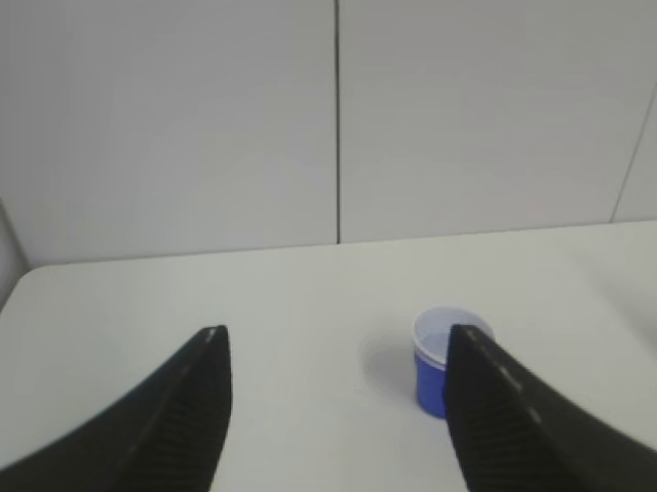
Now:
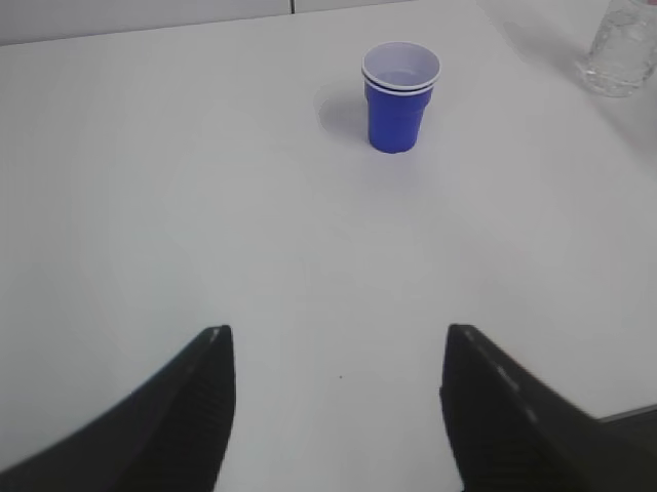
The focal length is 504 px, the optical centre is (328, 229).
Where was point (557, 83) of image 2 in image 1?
[621, 341]
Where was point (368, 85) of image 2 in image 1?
[416, 354]
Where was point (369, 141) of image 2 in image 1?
[416, 400]
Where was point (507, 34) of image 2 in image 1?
[559, 277]
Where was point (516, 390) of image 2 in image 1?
on the gripper
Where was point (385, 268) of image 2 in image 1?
out of view
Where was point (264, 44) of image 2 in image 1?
[310, 275]
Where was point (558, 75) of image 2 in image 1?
[621, 330]
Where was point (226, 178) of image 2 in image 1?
[257, 442]
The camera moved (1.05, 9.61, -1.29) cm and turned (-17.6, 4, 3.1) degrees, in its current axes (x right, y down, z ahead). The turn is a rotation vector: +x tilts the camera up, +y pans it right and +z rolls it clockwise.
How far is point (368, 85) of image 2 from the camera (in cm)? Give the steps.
Same point in image 1: (416, 354)
Lens distortion: small
With the camera's turn undone = (416, 354) rotated by (17.6, -4, -3.1) degrees = (380, 192)
Shift in y = 192 − 85 = 107 px
Pixels from centre = 192 − 229 = -37 px
Depth = (focal length × move down − pixels from centre × move ahead) ÷ shift = (504 × 9.61 − (-37) × (-1.29)) ÷ 107 = (4843.44 − 47.73) ÷ 107 = 4795.71 ÷ 107 = 44.8 cm
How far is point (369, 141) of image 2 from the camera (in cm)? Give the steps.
Same point in image 1: (416, 400)
Lens distortion: small
With the camera's turn undone = (416, 400) rotated by (17.6, -4, -3.1) degrees = (381, 235)
Shift in y = 235 − 141 = 94 px
Pixels from centre = 235 − 229 = 6 px
Depth = (focal length × move down − pixels from centre × move ahead) ÷ shift = (504 × 9.61 − 6 × (-1.29)) ÷ 94 = (4843.44 − (-7.74)) ÷ 94 = 4851.18 ÷ 94 = 51.6 cm
